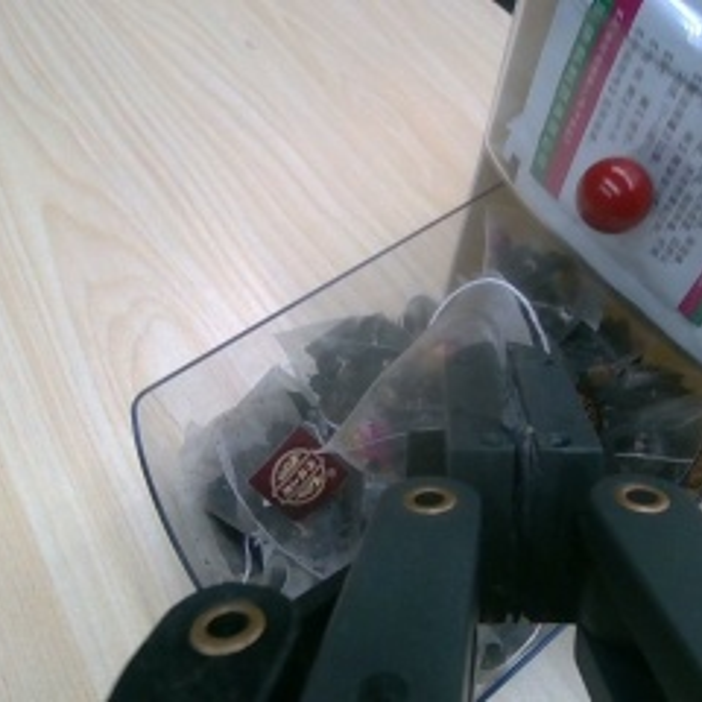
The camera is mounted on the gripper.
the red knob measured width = 1.6 cm
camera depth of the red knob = 14.2 cm
